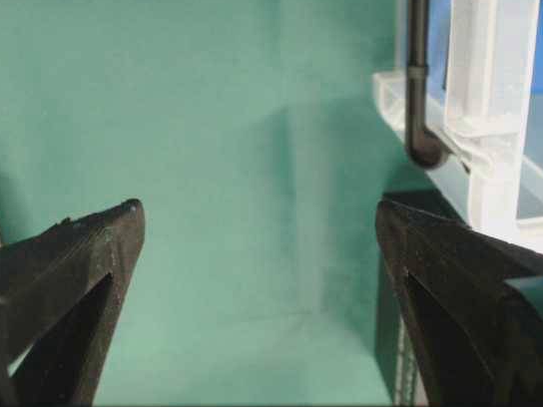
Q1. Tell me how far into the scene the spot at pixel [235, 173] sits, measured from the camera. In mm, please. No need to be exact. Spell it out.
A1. Four hundred three millimetres

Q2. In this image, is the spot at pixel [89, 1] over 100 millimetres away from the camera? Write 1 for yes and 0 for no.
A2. 1

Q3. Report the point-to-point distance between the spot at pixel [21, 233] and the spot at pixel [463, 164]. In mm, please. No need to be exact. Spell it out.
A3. Two hundred seventy-five millimetres

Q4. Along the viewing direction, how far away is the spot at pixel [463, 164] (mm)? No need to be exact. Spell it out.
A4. Two hundred seventy-two millimetres

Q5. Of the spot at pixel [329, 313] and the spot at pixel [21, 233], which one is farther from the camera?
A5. The spot at pixel [329, 313]

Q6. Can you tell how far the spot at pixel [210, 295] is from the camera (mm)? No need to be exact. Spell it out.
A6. Four hundred forty-three millimetres

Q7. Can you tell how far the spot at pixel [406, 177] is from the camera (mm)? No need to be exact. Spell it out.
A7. Four hundred twenty-five millimetres

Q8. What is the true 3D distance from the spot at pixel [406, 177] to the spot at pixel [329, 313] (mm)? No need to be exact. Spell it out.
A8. One hundred sixteen millimetres

